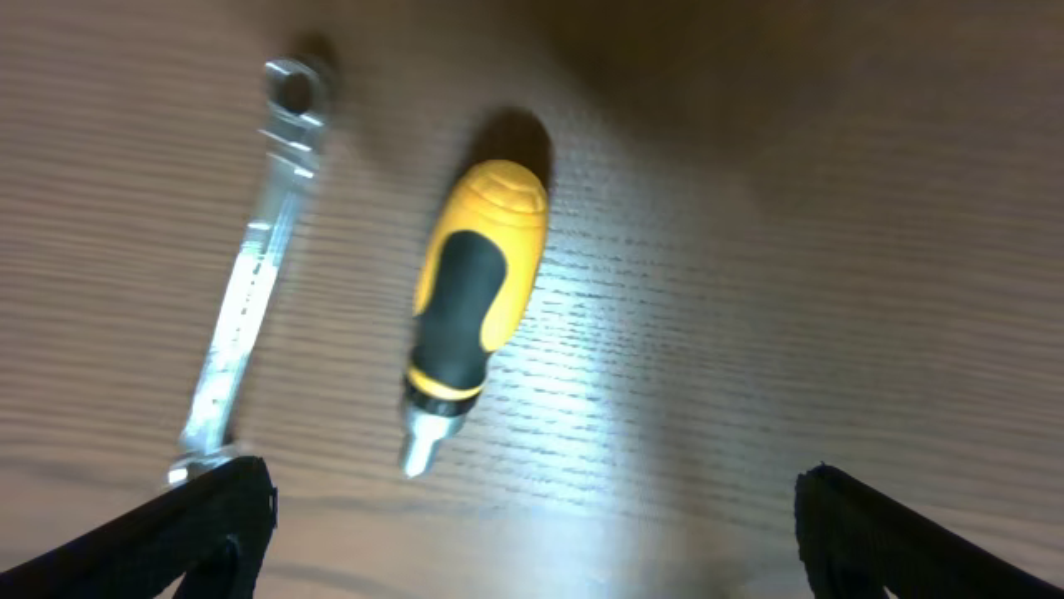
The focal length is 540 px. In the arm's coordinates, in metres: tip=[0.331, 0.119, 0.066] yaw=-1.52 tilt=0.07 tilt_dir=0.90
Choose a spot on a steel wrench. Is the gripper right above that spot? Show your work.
Steel wrench: pixel (251, 283)
Where the gripper would land: (547, 304)
Offset right in the picture ≈ -0.093 m
Offset up in the picture ≈ 0.006 m
Picture right, in the arm's axes = (cos(yaw), sin(yaw)) = (cos(-1.52), sin(-1.52)) = (0.051, -0.999)
Picture up, in the arm's axes = (-sin(yaw), cos(yaw)) = (0.999, 0.051)
Move = offset right × picture right + offset up × picture up = -0.093 × (0.051, -0.999) + 0.006 × (0.999, 0.051) = (0.001, 0.093) m
Goal = tip + move = (0.331, 0.119) + (0.001, 0.093) = (0.332, 0.212) m
Length of the move = √(0.001² + 0.093²) = 0.093 m
Lined up (within 0.02 m)? 0.093 ≥ 0.02, so no
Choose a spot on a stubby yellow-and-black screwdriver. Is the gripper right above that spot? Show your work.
Stubby yellow-and-black screwdriver: pixel (472, 283)
Where the gripper would land: (547, 304)
Offset right in the picture ≈ -0.018 m
Offset up in the picture ≈ 0.018 m
Picture right, in the arm's axes = (cos(yaw), sin(yaw)) = (cos(-1.52), sin(-1.52)) = (0.051, -0.999)
Picture up, in the arm's axes = (-sin(yaw), cos(yaw)) = (0.999, 0.051)
Move = offset right × picture right + offset up × picture up = -0.018 × (0.051, -0.999) + 0.018 × (0.999, 0.051) = (0.017, 0.019) m
Goal = tip + move = (0.331, 0.119) + (0.017, 0.019) = (0.348, 0.138) m
Length of the move = √(0.017² + 0.019²) = 0.025 m
Lined up (within 0.02 m)? 0.025 ≥ 0.02, so no
